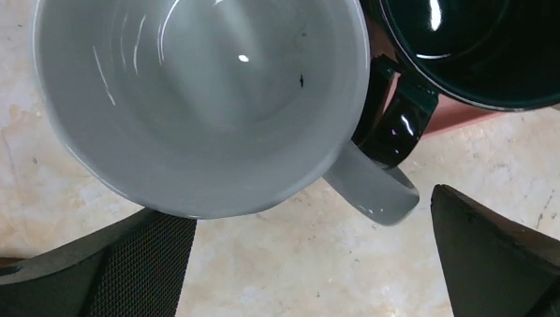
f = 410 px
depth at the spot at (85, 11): 0.111 m
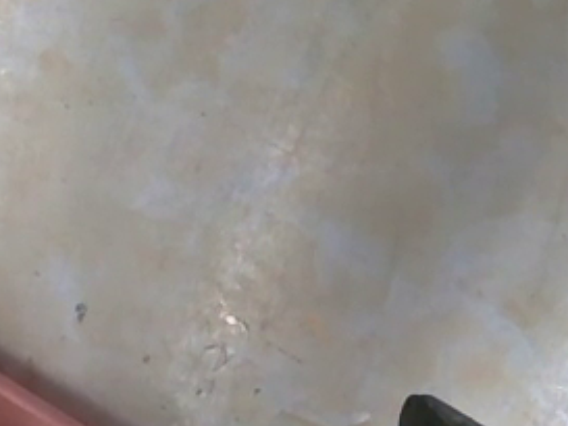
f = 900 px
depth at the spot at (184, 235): 0.267 m
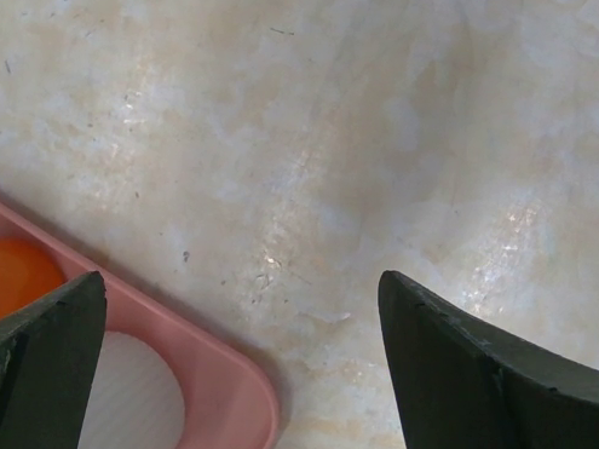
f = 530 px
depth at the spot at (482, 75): 0.237 m
